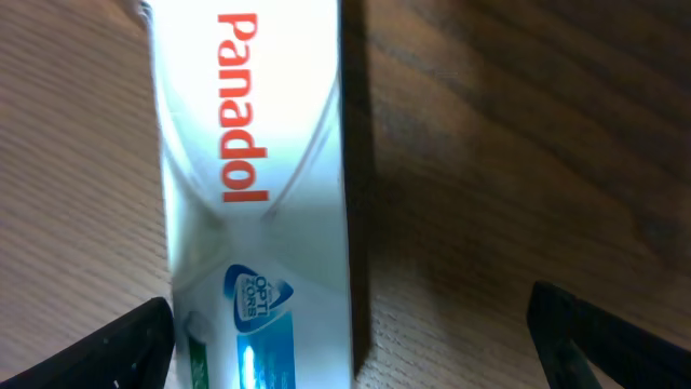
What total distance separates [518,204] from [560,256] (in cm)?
2.1

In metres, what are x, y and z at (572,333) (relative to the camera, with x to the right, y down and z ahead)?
(0.051, 0.031, 0.077)

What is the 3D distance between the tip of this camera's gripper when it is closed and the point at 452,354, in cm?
4.3

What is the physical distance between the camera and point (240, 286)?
0.09 m

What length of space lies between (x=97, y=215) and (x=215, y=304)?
64mm

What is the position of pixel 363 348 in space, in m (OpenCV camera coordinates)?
(0.007, 0.051, 0.114)

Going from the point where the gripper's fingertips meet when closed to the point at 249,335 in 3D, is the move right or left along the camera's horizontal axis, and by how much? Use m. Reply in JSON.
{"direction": "left", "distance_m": 0.023}

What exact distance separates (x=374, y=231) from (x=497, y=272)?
40mm

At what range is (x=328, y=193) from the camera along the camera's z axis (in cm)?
8.7

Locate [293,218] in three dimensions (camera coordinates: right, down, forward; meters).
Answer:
(-0.012, 0.006, 0.086)

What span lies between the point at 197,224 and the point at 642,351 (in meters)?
0.10

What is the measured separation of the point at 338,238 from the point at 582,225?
0.251 feet

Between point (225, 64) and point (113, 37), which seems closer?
point (225, 64)

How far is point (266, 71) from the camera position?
8.6 centimetres

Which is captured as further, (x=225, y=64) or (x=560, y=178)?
(x=560, y=178)

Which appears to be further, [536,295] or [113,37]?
[113,37]

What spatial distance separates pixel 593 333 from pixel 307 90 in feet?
0.27

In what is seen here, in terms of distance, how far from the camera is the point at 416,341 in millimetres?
112

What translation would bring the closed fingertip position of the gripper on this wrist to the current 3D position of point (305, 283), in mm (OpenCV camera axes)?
(-9, -12, -8)

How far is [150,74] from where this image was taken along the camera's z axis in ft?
0.37

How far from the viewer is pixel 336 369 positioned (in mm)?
89

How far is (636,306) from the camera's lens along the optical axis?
106mm

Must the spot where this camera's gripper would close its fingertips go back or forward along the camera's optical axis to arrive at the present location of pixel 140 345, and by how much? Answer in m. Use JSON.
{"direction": "back", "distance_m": 0.018}

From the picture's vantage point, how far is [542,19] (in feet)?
0.34

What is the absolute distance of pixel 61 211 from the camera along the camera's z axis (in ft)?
0.39
